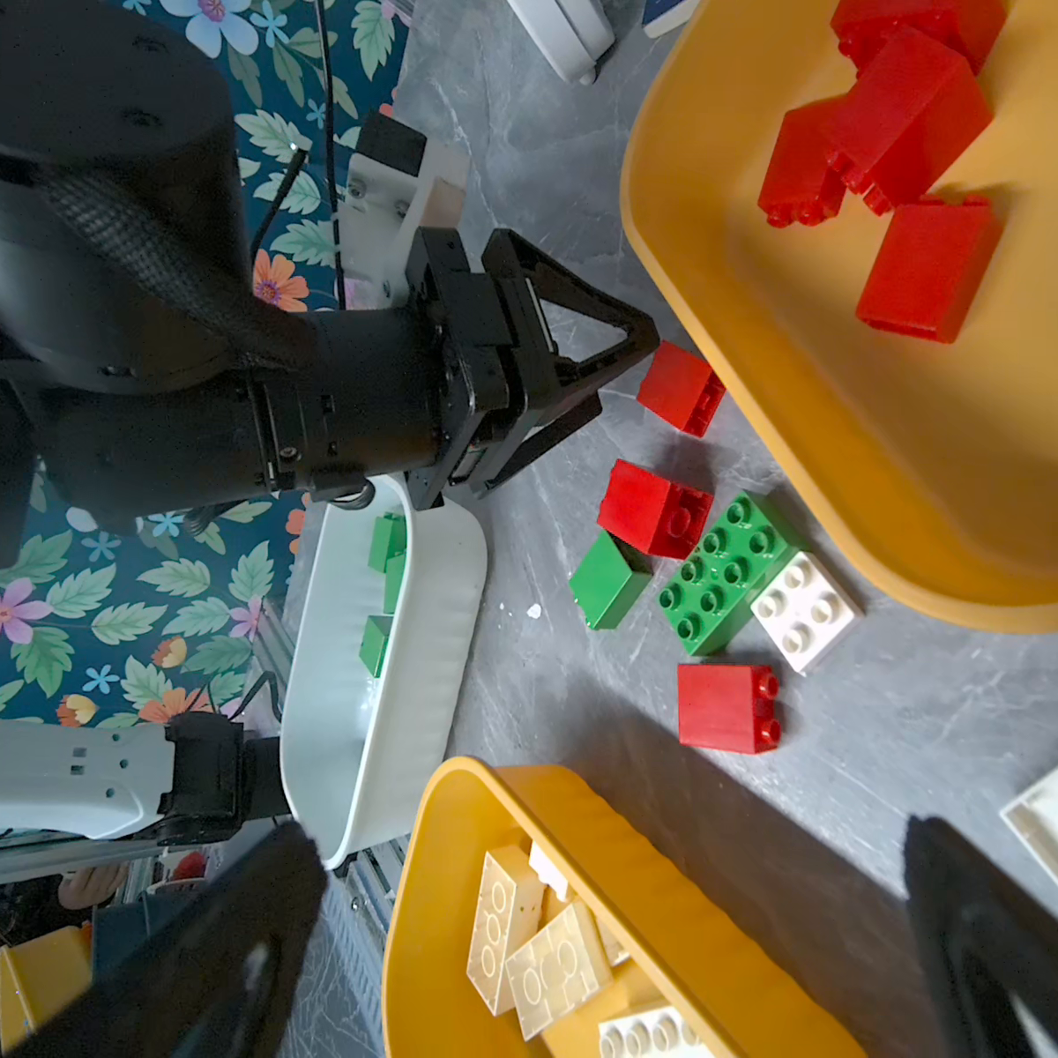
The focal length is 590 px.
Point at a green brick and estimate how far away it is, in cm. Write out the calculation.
Location: (609, 578)
Opposite edges: (578, 566), (634, 603)
Apparent size = sqrt((634 - 578)^2 + (603 - 566)^2) = 67 px
Real size: about 3.5 cm
Depth = focal length * real size / apparent size = 590 * 3.5 / 67 = 30.8 cm
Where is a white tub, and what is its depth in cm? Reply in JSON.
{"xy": [375, 733], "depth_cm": 36.1}
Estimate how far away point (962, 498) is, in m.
0.200
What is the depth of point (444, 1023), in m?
0.307
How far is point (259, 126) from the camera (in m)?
0.691
